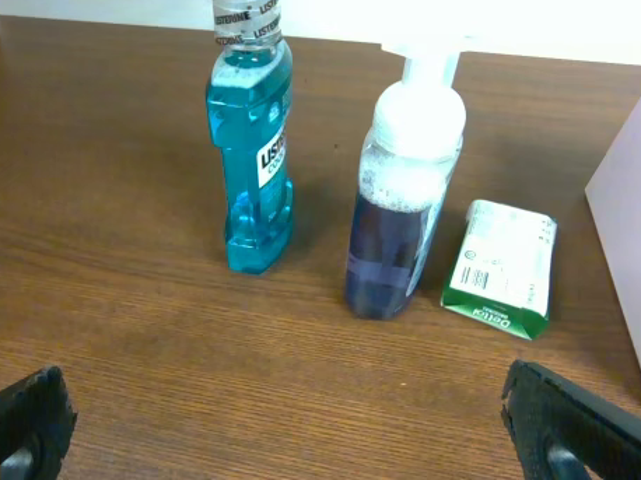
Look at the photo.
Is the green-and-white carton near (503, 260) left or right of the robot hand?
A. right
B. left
A
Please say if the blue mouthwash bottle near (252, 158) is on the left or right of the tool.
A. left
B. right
A
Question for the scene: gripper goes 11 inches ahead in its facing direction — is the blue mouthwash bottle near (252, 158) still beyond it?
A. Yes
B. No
B
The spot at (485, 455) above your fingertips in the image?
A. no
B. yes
A
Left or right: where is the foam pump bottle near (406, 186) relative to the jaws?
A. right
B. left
A
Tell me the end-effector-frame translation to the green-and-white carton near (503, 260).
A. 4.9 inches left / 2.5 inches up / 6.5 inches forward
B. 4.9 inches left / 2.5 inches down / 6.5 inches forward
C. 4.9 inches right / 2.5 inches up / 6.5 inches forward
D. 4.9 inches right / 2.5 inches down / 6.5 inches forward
D
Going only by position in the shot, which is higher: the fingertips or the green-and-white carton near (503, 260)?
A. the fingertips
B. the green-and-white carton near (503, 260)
B
